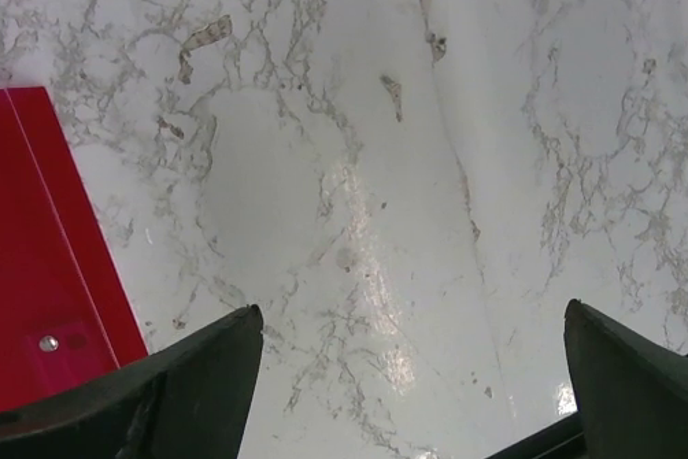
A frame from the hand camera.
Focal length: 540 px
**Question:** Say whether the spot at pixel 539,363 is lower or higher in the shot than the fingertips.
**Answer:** lower

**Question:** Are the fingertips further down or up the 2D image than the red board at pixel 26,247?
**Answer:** down

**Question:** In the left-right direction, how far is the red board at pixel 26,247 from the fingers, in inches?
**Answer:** 6.8 to the left

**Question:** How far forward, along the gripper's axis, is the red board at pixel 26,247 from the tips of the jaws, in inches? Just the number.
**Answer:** 2.8

